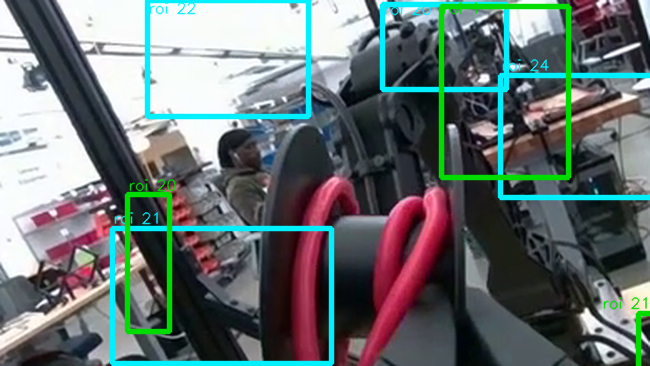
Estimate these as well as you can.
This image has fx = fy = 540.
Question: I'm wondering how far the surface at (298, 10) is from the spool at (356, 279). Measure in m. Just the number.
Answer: 5.52

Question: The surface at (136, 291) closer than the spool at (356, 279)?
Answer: No

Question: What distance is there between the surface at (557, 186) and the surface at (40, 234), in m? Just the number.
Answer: 4.09

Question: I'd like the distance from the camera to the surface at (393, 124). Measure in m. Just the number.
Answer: 0.34

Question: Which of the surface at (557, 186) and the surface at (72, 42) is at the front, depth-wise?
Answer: surface at (72, 42)

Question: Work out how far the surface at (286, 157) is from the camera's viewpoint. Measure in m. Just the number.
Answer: 0.12

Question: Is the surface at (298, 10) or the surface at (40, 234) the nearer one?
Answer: surface at (40, 234)

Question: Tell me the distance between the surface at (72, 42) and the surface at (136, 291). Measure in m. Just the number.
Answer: 3.79

